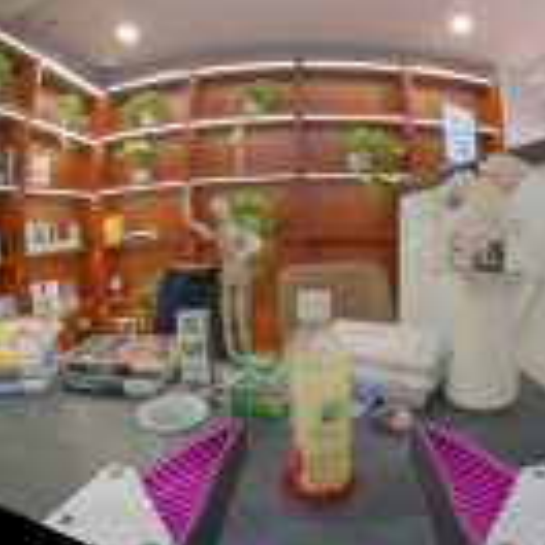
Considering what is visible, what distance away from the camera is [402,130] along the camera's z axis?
241.0cm

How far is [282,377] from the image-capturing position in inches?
20.62

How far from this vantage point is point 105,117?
2516 millimetres

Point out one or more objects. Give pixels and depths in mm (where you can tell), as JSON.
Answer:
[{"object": "yellowish bottle", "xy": [324, 414], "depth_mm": 293}, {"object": "table", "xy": [26, 452]}, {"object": "white vase", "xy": [489, 328], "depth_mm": 438}]

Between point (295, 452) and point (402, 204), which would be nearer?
point (295, 452)

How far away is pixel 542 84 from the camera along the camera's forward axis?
6.424 feet

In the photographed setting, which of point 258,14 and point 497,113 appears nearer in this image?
point 258,14

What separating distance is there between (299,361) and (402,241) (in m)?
1.306

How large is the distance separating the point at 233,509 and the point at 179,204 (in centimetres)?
260.1

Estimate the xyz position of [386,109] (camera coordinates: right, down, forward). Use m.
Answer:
(0.819, -1.246, 2.434)

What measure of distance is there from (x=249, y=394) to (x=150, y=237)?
2.379m

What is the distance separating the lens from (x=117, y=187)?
8.447 feet

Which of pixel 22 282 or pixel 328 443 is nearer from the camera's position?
pixel 328 443

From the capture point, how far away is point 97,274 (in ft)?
8.796

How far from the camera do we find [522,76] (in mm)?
2003

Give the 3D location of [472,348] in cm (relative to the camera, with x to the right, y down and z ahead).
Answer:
(28.5, 11.0, 45.4)

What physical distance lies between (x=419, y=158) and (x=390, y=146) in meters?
0.347

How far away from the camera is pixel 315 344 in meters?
0.287
